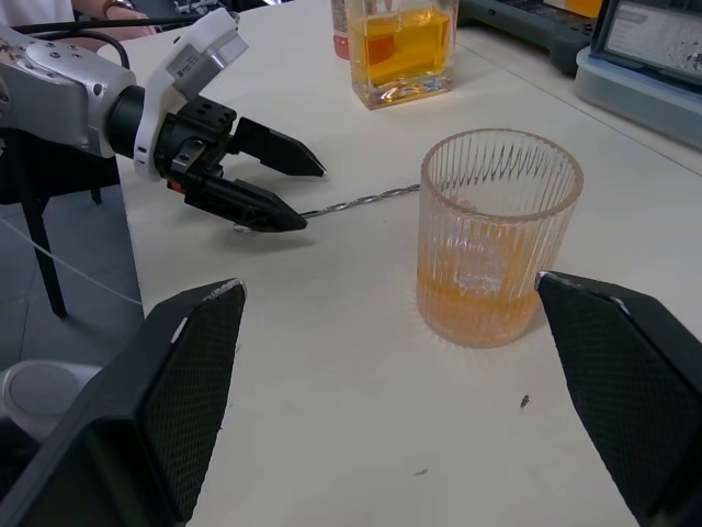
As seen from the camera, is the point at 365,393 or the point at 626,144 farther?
the point at 626,144

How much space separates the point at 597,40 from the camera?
0.369 meters

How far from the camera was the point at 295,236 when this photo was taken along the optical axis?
294mm

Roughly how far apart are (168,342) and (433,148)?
0.167 metres

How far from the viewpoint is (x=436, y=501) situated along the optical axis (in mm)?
178

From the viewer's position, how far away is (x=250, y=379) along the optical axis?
22.3cm

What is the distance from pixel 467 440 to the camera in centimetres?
19.5

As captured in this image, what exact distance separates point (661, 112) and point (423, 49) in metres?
0.199

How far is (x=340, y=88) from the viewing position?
445 millimetres

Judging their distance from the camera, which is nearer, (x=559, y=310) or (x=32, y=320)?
(x=559, y=310)

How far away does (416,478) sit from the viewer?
185mm

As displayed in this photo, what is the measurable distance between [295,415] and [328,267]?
97 millimetres

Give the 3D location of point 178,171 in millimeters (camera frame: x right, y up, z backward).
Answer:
(-103, 53, -260)

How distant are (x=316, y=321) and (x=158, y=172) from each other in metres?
0.143

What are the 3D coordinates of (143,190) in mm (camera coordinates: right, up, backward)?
(-163, 55, -340)

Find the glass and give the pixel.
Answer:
(500, 246)

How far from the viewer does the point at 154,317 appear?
0.072 meters

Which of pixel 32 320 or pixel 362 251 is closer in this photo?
pixel 362 251
